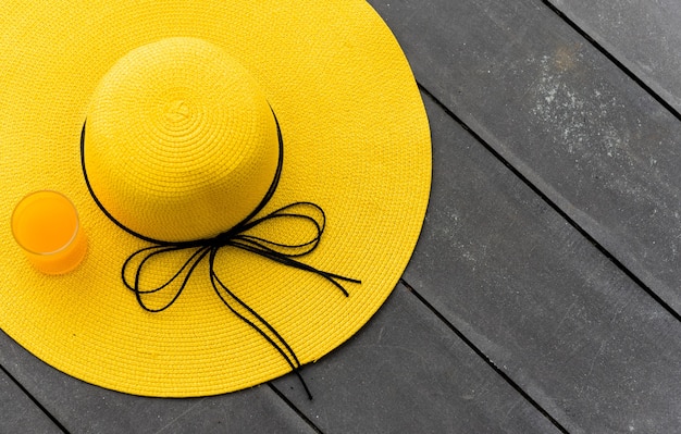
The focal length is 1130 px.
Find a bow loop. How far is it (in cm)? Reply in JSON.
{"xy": [284, 231], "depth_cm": 113.4}
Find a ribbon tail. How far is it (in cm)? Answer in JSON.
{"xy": [258, 319], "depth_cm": 112.0}
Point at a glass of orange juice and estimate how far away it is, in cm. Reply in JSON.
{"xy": [49, 232], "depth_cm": 110.7}
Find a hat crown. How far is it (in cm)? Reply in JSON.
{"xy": [181, 140], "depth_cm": 101.6}
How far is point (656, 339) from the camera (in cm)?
119.6
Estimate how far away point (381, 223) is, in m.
1.156
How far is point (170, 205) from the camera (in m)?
1.032
